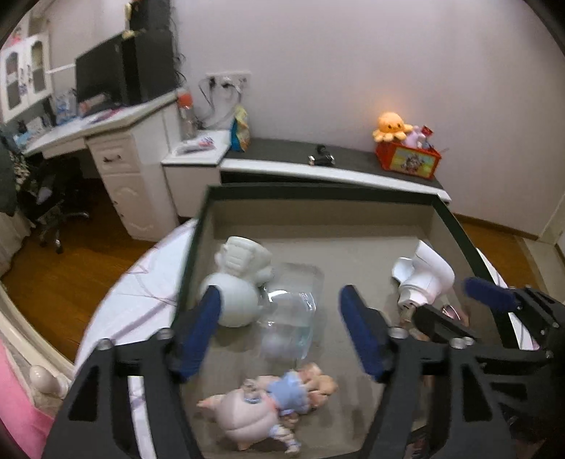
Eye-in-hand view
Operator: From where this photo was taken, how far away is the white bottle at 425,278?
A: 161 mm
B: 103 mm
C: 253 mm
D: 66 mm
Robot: A
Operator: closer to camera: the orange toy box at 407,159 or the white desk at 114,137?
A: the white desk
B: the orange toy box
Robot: A
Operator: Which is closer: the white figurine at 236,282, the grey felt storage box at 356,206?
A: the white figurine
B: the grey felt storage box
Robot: A
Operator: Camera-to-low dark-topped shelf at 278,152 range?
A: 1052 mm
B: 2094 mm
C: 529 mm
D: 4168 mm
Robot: A
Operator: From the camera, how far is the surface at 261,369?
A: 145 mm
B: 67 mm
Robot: A
